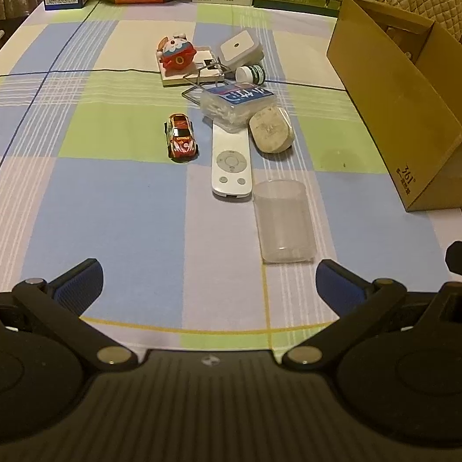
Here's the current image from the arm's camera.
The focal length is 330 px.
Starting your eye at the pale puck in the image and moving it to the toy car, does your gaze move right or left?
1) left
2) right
1

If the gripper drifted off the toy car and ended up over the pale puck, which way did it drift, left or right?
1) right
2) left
1

